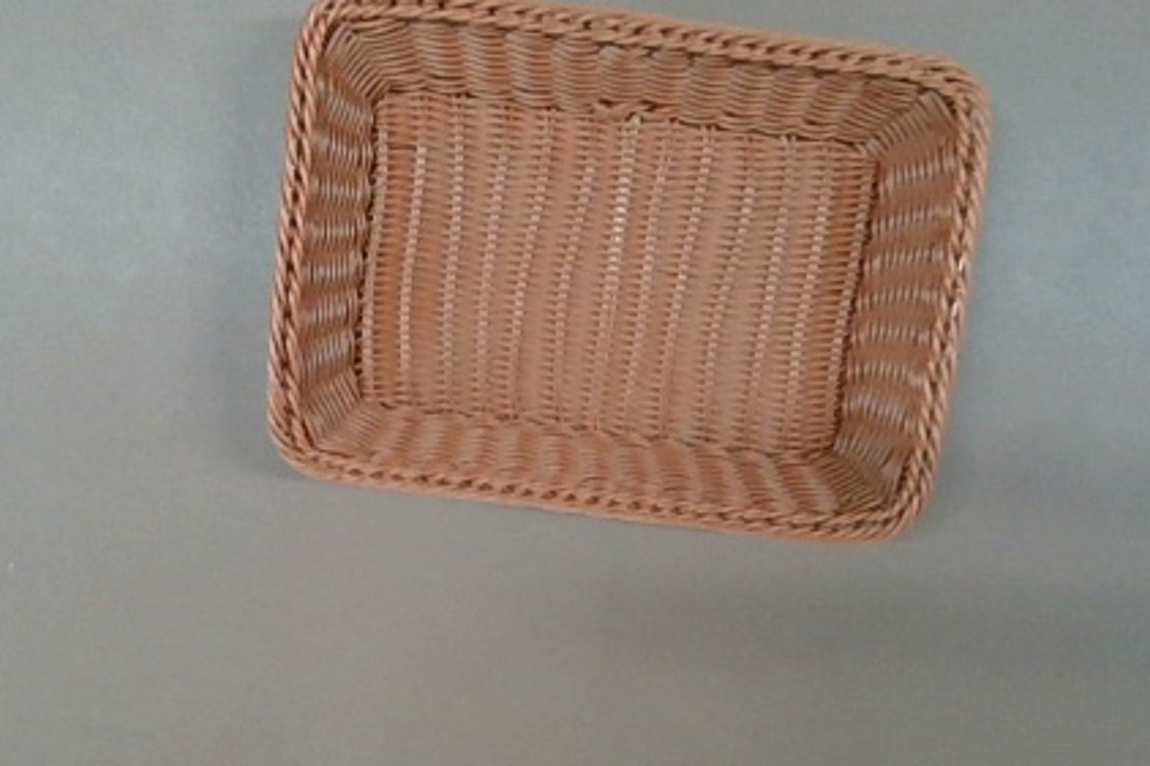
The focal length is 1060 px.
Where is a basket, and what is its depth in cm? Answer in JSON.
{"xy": [622, 265], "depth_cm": 58.6}
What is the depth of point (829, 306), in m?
0.590
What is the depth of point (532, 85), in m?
0.554
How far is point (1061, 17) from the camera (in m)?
0.569
